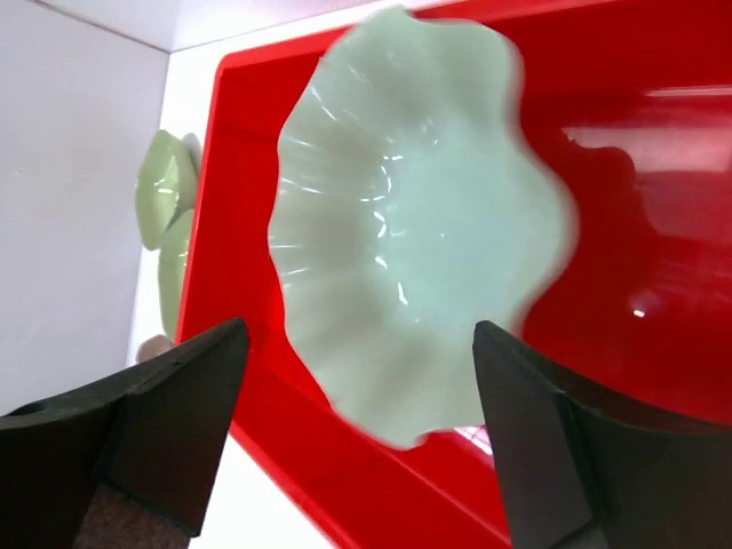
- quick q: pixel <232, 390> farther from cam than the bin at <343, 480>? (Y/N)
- N
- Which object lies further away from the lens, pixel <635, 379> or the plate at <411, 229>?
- the plate at <411, 229>
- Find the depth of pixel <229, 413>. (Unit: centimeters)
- 14.6 centimeters
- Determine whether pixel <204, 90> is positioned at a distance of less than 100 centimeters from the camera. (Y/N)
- Y
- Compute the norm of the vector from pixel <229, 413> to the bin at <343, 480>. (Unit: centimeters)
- 16.7 centimeters
